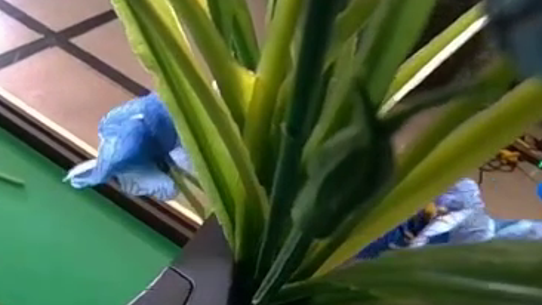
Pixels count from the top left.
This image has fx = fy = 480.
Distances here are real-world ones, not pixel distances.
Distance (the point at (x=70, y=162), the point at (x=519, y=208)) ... 220 cm
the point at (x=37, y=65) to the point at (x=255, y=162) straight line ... 193 cm
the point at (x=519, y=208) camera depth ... 222 cm
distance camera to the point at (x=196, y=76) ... 8 cm
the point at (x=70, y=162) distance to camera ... 43 cm
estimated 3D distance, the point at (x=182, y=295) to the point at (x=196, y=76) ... 4 cm
